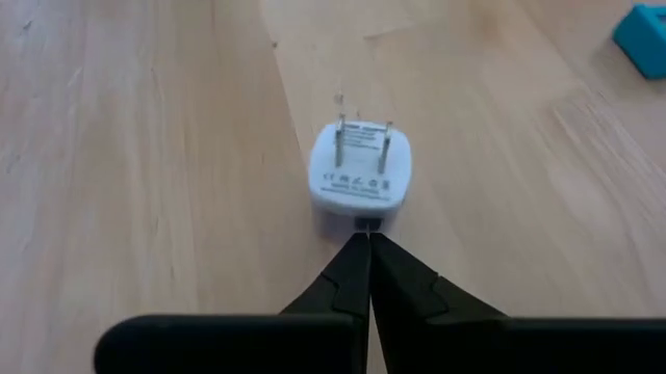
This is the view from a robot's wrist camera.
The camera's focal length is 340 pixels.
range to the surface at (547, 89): 16 centimetres.
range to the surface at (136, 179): 14 centimetres.
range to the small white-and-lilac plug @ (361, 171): 11 centimetres.
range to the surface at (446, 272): 12 centimetres.
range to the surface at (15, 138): 15 centimetres.
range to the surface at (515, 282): 12 centimetres.
